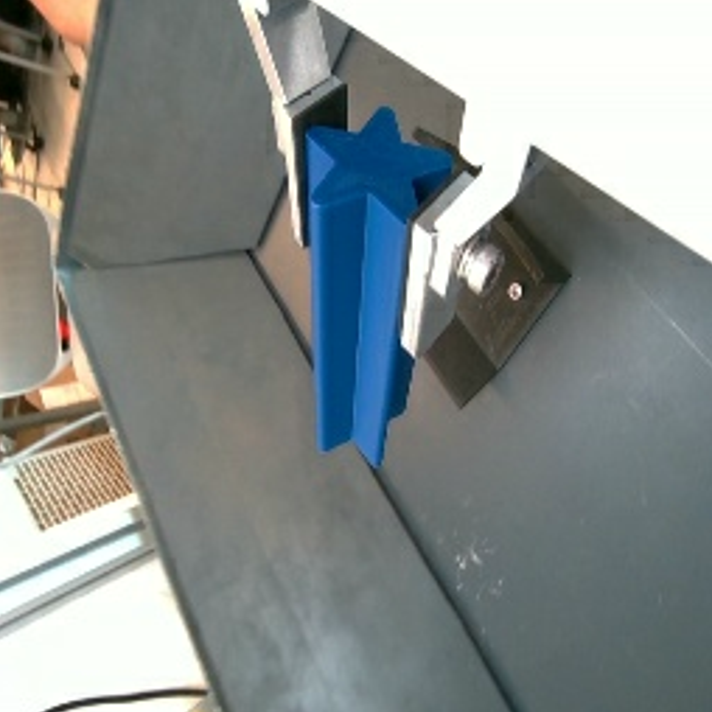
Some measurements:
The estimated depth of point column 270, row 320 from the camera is 0.502 m.
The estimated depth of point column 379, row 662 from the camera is 0.387 m.
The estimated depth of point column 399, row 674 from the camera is 0.383 m.
